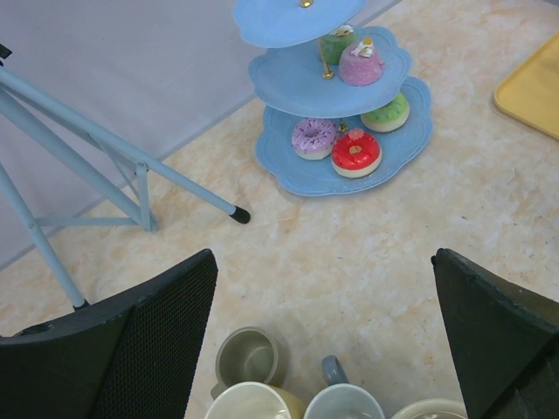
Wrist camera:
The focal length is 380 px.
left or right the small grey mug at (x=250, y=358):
Left.
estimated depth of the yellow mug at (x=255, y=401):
31.5 cm.
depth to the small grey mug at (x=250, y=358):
41.7 cm.
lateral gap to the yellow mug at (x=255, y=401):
Left: 5.8 cm.
